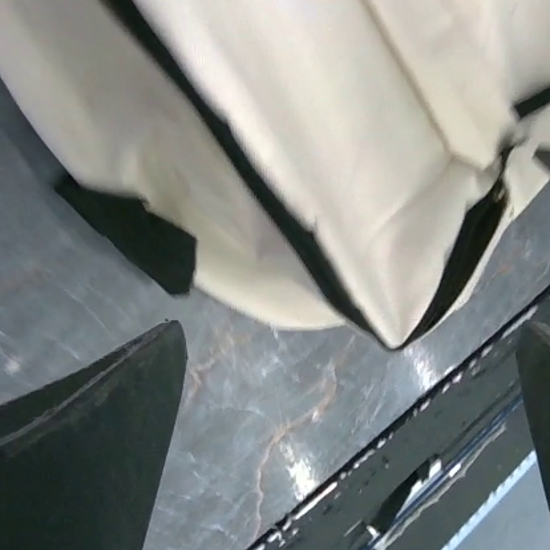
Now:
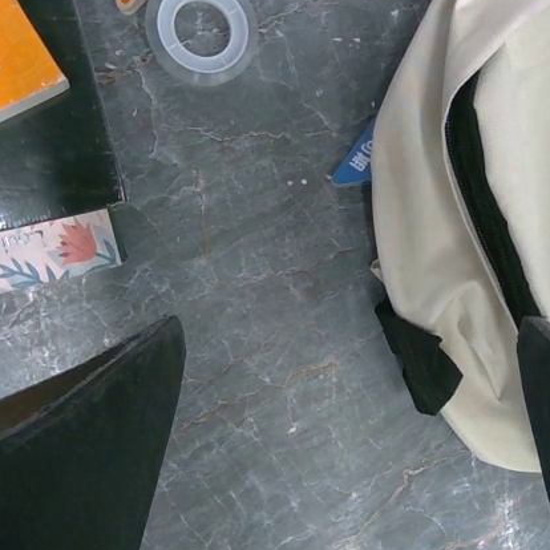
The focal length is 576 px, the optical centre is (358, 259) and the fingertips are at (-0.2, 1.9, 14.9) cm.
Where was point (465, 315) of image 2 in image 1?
[169, 164]
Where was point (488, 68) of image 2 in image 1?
out of view
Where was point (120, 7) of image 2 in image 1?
out of view
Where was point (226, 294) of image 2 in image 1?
out of view
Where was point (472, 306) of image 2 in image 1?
[169, 149]
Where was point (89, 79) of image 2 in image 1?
out of view
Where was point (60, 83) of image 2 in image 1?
out of view
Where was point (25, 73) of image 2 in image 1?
out of view
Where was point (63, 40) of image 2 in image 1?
out of view
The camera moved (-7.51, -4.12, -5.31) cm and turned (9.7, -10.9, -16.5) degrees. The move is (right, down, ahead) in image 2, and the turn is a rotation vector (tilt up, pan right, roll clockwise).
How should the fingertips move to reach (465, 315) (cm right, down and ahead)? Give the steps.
Match in image 1: (169, 164)
Lens distortion: small
Without the rotation = (169, 164) rotated by (-9.7, 10.9, 16.5) degrees = (305, 231)
Disparity in x = 305 - 465 = -160 px
Pixels from centre = 305 - 358 = -53 px
Depth = (focal length × move right - pixels from centre × move ahead) / disparity = (576 × (-7.51) - (-53) × (-5.31)) / (-160) = (-4325.76 - 281.43) / (-160) = -4607.19 / (-160) = 28.8 cm
Right of the camera = (x - centre x) × depth / focal length = (465 - 358) × 28.8 / 576 = 5.3 cm
Down from the camera = (y - centre y) × depth / focal length = (315 - 259) × 28.8 / 576 = 2.8 cm
Offset = (right, down, depth) - fingertips = (5.3, 2.8, 28.8) - (-0.2, 1.9, 14.9) = (5.5, 0.9, 13.9) cm
Between the fingers? no
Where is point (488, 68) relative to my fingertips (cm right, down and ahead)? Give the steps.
Match in image 1: out of view, so can't triangulate
Depth by eye ≈ 25.8 cm
Right of the camera = (x - centre x) × depth / focal length = (488 - 358) × 25.8 / 576 = 5.8 cm
Down from the camera = (y - centre y) × depth / focal length = (68 - 259) × 25.8 / 576 = -8.6 cm
Offset = (right, down, depth) - fingertips = (5.8, -8.6, 25.8) - (-0.2, 1.9, 14.9) = (6.0, -10.5, 10.9) cm
Between the fingers? no
